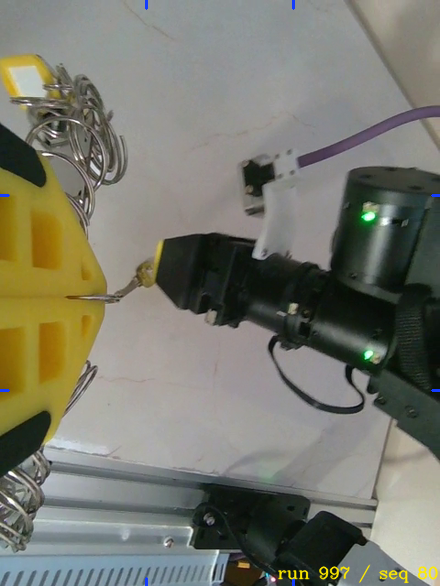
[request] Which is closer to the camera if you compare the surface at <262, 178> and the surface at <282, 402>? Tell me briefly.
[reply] The surface at <262, 178> is the nearer one.
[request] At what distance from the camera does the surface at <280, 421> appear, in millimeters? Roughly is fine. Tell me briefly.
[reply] Roughly 494mm.
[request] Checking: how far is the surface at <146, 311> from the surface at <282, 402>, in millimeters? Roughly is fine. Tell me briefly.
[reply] ~242mm
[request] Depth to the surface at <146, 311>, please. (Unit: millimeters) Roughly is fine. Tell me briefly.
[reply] 371mm.
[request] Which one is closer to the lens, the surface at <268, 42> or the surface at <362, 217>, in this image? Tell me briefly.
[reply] The surface at <362, 217>.
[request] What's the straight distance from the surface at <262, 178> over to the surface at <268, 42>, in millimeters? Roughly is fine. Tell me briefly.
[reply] ~320mm
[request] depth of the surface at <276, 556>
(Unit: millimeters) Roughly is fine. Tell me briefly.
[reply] About 392mm.
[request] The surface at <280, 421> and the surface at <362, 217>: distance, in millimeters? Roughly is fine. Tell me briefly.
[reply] The distance is about 376mm.
